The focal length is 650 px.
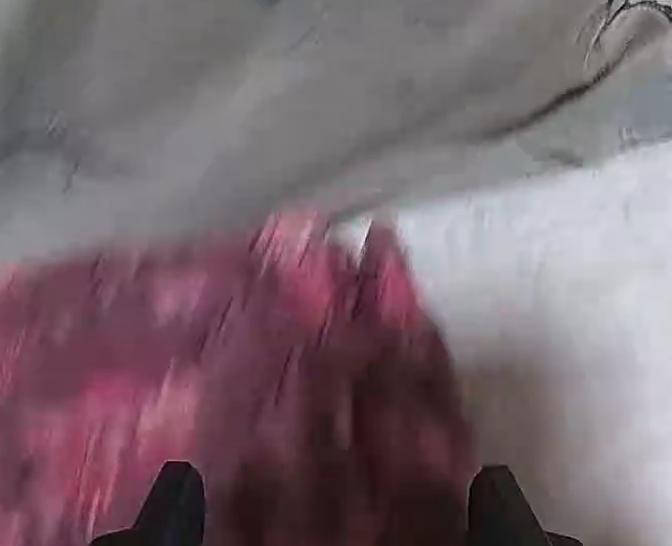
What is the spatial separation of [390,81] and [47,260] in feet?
0.559

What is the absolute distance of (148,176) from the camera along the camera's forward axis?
0.256 metres

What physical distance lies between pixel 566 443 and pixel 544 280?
6.0cm

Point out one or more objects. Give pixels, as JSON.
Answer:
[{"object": "purple floral garment", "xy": [211, 431]}]

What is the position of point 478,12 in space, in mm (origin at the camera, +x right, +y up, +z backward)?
(52, 96, -219)

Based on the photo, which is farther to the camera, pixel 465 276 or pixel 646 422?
pixel 465 276

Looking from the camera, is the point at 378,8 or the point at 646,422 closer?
the point at 646,422

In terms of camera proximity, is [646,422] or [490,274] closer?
[646,422]

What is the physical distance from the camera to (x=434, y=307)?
221mm

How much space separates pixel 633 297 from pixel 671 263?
19 millimetres

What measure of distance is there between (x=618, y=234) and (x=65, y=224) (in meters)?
0.224

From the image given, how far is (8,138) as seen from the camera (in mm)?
251

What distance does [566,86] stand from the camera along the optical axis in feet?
0.765

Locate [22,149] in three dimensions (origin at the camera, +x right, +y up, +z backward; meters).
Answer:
(-0.135, 0.055, -0.253)

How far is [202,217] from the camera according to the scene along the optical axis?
10.45 inches

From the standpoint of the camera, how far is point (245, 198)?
261 mm

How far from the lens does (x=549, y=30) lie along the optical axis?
0.222 m

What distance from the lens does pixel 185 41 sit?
228 mm
